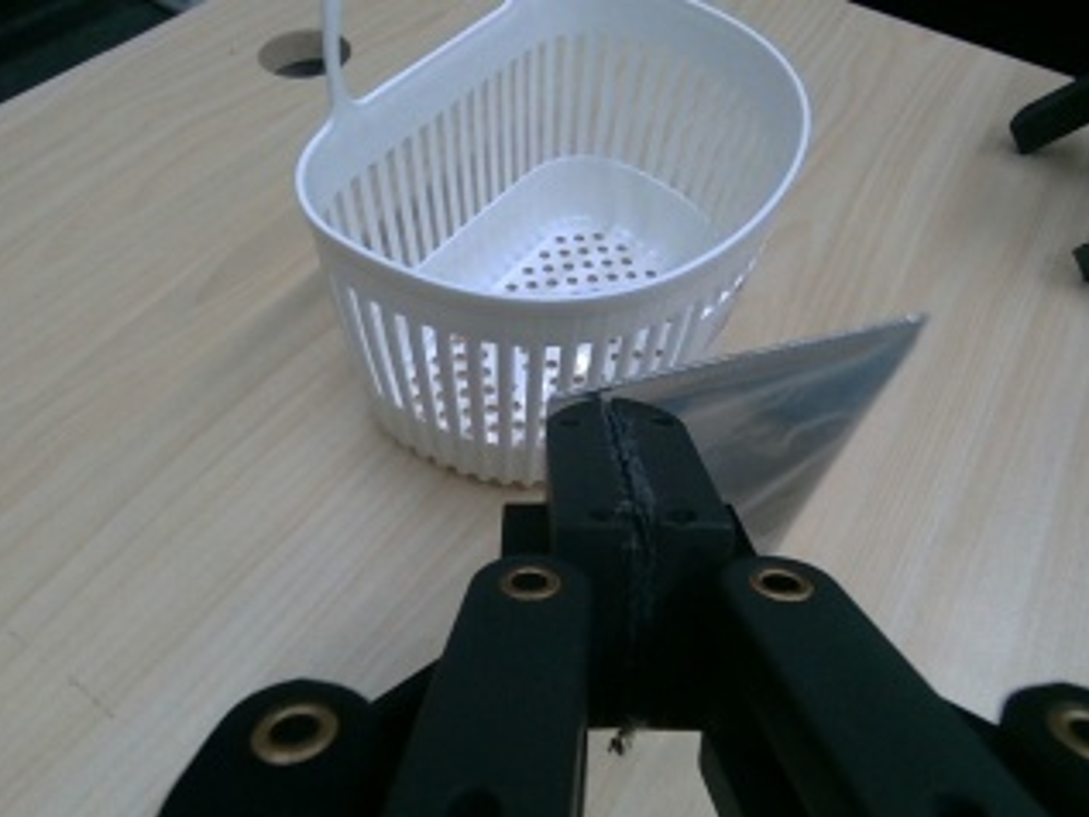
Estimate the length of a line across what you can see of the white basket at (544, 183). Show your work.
Physical size ≈ 11.2 cm
Edges: (317, 242), (760, 242)
Size in pixels = 760 - 317 = 443 px
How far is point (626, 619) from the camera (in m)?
0.082
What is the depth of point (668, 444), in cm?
10.0
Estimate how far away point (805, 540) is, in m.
0.251
